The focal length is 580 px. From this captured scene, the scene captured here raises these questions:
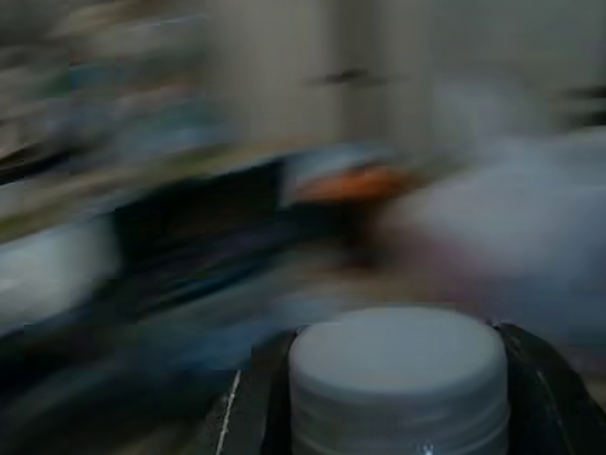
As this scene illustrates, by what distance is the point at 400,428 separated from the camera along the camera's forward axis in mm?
77

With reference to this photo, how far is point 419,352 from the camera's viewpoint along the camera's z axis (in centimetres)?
8.5

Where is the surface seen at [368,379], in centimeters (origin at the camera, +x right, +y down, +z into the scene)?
(0.9, 2.1, 8.0)

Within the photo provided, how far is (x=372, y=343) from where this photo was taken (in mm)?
91

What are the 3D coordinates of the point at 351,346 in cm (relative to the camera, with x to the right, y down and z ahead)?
(0.8, 1.9, 9.1)

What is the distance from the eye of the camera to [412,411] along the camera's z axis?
3.00 inches

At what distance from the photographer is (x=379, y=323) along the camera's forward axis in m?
0.099

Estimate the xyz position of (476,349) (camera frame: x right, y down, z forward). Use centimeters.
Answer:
(2.6, 1.8, 8.3)

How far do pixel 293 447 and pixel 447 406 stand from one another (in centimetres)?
2.3

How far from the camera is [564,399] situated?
0.071 m

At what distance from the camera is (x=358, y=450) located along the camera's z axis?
0.260ft

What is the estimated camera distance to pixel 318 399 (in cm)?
7.9

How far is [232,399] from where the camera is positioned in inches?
3.04
